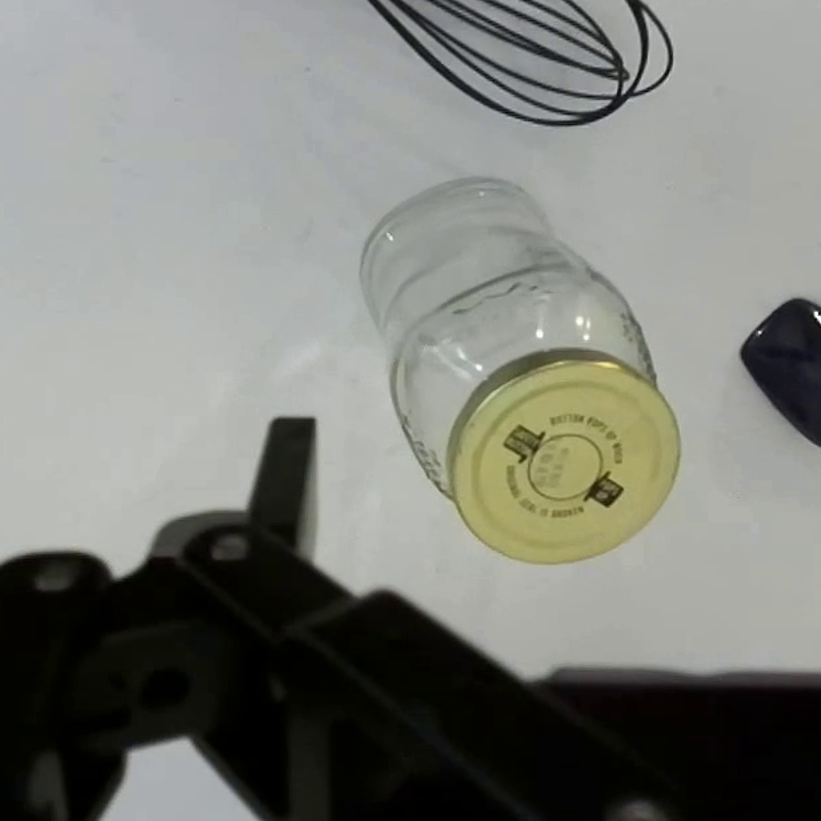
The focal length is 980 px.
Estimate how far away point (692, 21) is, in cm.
40.4
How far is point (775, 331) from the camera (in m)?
0.459
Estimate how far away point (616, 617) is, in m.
0.534
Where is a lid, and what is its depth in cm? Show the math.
Location: (565, 439)
Endpoints: (449, 457), (679, 457)
Apparent span = 679 − 449 = 230 px
Physical span ≈ 6.6 cm
Depth = focal length × physical span / apparent span = 980 × 6.6 / 230 = 28.1 cm
